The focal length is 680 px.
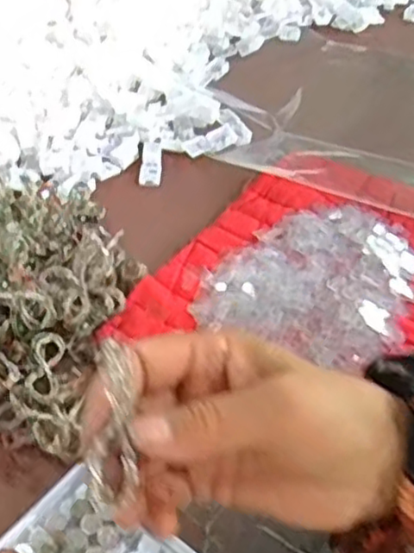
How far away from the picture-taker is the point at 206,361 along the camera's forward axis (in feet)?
0.91

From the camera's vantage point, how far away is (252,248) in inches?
21.74

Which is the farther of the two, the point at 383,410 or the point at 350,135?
the point at 350,135

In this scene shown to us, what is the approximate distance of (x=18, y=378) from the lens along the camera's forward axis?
45.4 cm

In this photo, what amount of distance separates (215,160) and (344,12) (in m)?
0.37

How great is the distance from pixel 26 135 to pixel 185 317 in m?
0.26

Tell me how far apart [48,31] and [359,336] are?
44.3cm

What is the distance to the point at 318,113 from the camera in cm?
80.8

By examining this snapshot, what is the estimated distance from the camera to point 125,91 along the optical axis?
68.8cm

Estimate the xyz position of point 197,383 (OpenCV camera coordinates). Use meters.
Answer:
(-0.004, 0.044, 0.280)

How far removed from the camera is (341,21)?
0.86 m

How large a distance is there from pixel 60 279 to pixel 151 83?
0.30 meters

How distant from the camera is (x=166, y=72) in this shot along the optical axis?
0.73 metres

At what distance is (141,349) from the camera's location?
10.87 inches

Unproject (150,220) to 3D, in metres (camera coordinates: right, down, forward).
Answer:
(-0.050, -0.049, 0.588)

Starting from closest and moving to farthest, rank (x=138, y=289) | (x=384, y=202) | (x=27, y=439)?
(x=27, y=439) → (x=138, y=289) → (x=384, y=202)

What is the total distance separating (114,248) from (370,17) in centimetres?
52.7

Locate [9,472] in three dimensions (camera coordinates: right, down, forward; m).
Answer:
(-0.120, 0.118, 0.413)

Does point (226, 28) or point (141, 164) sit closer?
point (141, 164)

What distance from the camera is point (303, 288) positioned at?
1.699ft

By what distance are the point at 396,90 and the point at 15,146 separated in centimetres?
43.6

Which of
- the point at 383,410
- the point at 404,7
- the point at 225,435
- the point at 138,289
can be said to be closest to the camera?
the point at 225,435

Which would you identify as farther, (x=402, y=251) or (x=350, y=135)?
(x=350, y=135)
